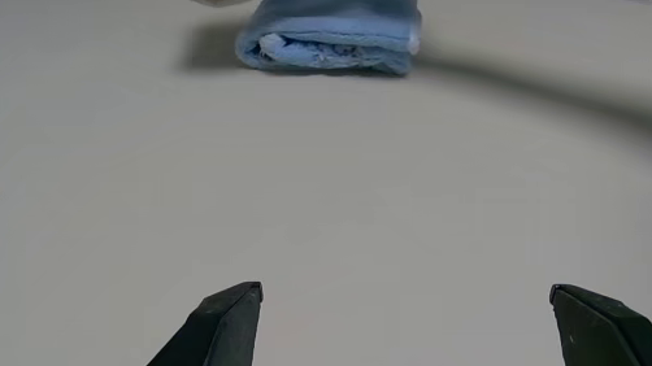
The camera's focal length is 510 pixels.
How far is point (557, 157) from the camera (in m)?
0.359
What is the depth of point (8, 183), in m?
0.299
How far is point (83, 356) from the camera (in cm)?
20.7
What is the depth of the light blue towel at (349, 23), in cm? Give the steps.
True span ≈ 14.8 cm
Opposite edges: (250, 19), (419, 26)
Apparent span = sqrt((419 - 250)^2 + (26 - 19)^2) = 169 px
Depth = focal length * true span / apparent span = 510 * 14.8 / 169 = 44.7 cm
